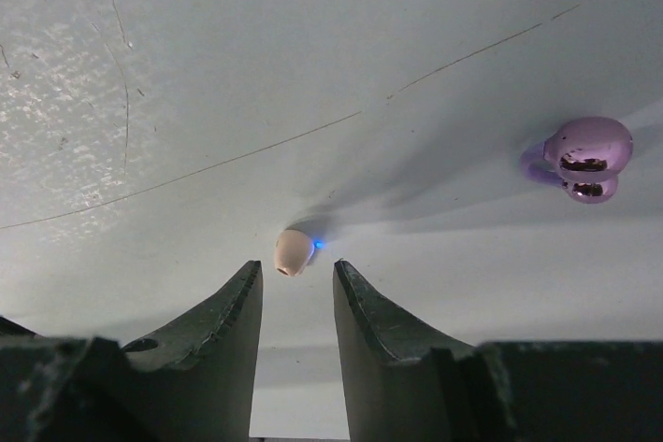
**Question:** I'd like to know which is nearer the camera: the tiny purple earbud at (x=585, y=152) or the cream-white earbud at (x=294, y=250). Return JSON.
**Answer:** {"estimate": "tiny purple earbud"}

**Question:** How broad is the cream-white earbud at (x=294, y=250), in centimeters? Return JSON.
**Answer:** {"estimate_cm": 1.4}

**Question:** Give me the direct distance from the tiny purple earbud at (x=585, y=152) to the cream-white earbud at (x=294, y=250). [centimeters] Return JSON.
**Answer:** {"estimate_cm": 9.9}

